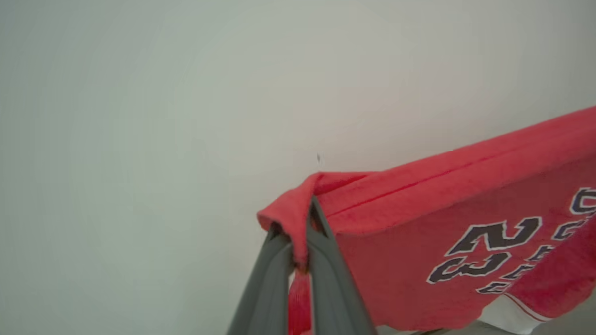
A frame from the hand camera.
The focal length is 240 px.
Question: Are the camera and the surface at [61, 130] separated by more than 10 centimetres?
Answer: yep

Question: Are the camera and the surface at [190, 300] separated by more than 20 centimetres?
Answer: yep

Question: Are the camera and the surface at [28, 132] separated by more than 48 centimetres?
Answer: nope

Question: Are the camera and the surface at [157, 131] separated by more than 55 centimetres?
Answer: nope

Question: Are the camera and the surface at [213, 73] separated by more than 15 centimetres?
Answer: yep

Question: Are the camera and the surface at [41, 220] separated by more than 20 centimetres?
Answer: yep

